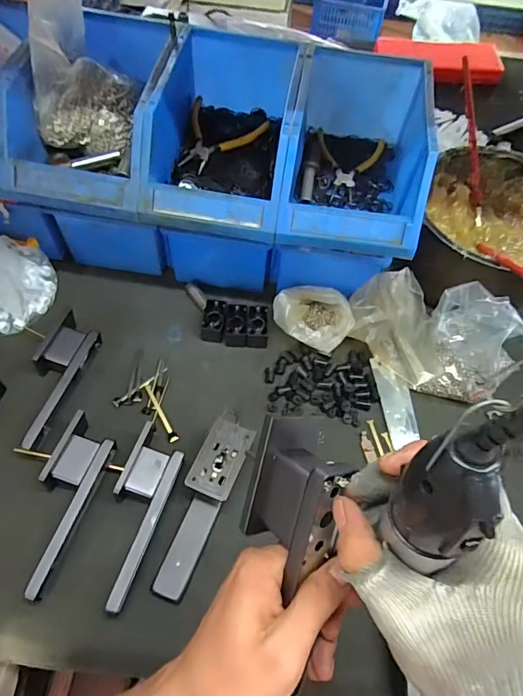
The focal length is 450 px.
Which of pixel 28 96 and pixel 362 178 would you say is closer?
pixel 28 96

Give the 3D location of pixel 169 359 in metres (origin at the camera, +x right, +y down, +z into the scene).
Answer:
(-0.125, 0.016, 0.617)

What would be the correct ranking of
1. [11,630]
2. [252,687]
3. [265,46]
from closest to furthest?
[252,687]
[11,630]
[265,46]

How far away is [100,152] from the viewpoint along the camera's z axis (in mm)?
559

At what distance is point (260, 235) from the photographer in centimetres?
50.6

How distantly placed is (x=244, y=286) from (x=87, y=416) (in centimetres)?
27.9

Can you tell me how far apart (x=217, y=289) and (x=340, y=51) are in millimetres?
346

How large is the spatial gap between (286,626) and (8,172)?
1.699 ft

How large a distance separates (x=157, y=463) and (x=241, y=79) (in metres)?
0.51

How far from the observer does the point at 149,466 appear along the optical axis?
501mm

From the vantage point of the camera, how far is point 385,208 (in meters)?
0.58

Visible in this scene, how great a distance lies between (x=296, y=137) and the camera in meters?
0.47

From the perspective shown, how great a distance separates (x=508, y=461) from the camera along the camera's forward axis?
57.1 centimetres

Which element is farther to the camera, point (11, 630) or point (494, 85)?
point (494, 85)

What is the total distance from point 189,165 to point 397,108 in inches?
11.23

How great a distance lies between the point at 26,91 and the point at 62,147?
0.07 m

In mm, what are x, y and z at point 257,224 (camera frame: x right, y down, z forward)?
(-5, -135, 498)

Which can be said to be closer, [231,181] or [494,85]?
[231,181]

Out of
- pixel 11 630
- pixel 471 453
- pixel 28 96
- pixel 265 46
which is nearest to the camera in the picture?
pixel 471 453

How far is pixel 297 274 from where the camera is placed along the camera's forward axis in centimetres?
64.6

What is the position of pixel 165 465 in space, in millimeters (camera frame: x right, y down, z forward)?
(-107, 131, 504)

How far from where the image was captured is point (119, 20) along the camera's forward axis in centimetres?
60.1

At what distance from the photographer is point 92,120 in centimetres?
53.4
